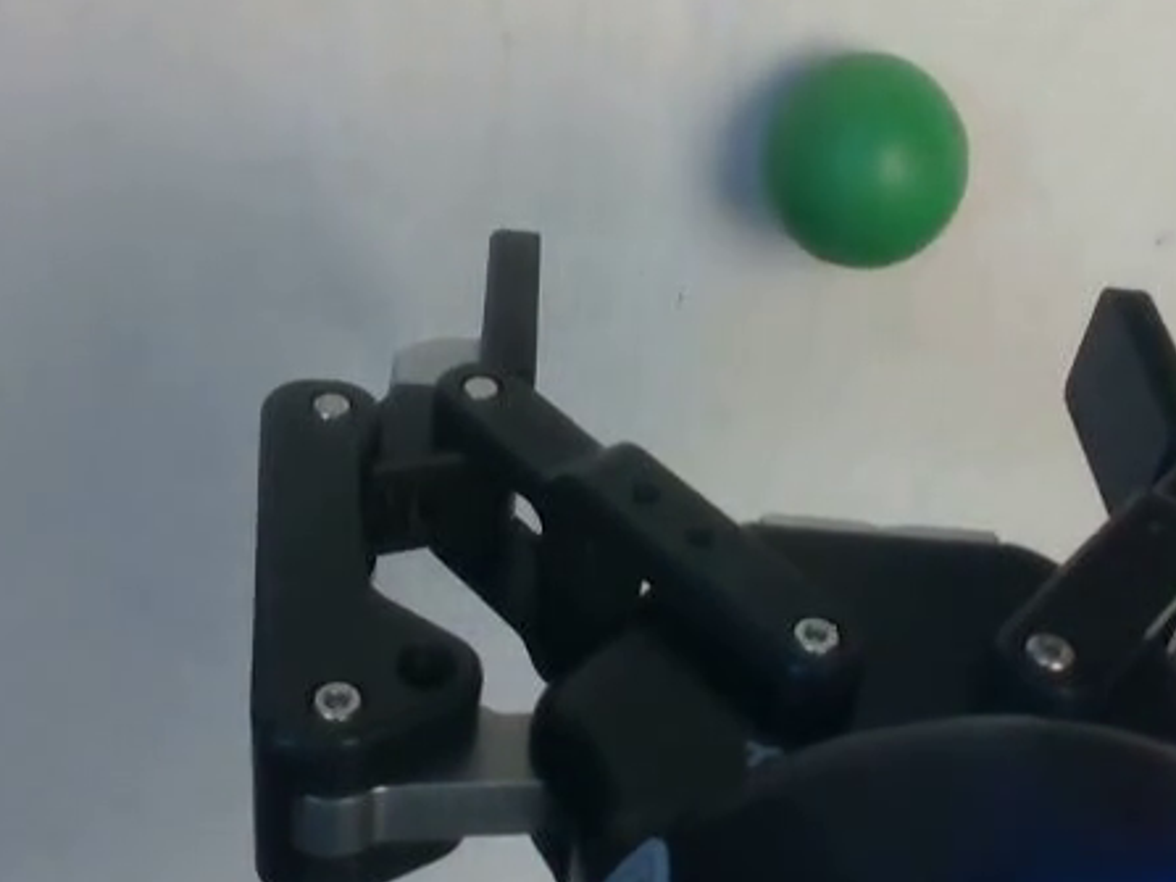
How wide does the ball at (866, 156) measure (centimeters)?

4.1

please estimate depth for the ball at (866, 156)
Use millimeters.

322

